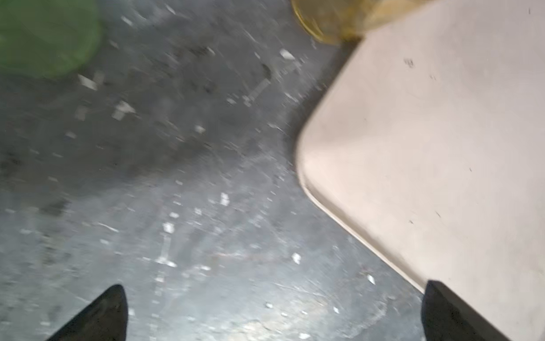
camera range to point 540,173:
26.0 centimeters
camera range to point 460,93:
23.8 centimeters
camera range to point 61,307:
17.4 centimeters
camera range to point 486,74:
24.4 centimeters
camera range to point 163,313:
18.7 centimeters
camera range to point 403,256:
22.9 centimeters
